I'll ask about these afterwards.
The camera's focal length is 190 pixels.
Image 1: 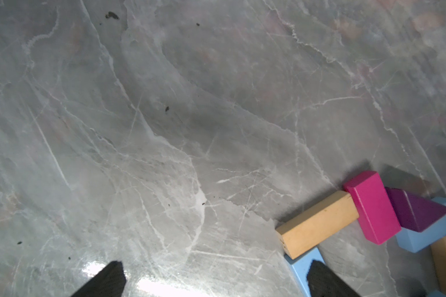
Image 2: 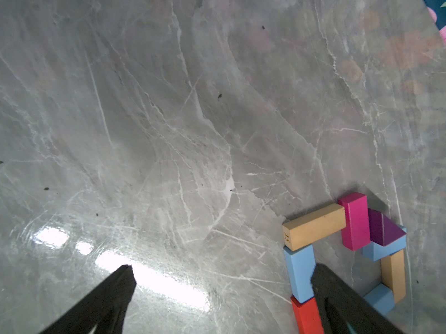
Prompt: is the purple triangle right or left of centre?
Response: Right

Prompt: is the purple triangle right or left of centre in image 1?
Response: Right

